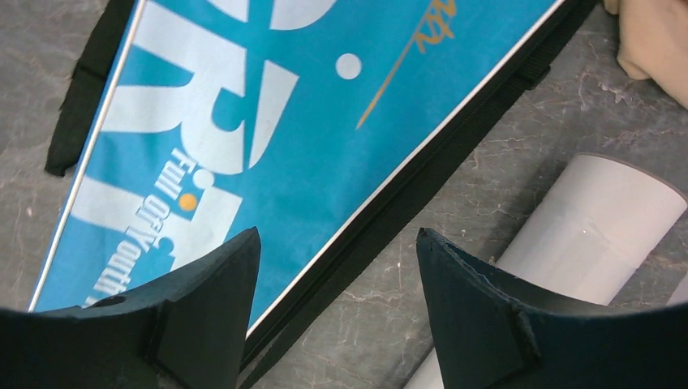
Hey, if I nudge the gripper 6 cm forward, are the fingertips going to end up short of the white tube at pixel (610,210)? Reply YES or NO.
NO
If the camera stays put, does the beige cloth at pixel (653,19) need to go right or left to end up horizontally centred?
left
For alignment with the gripper, which side of the frame should the white tube be shifted toward?
left
To get the white tube onto the beige cloth at pixel (653,19), is the required image direction down or up?
up
Would going 7 cm forward leave the gripper's fingertips short of the beige cloth at pixel (653,19)? Reply YES or NO.
YES
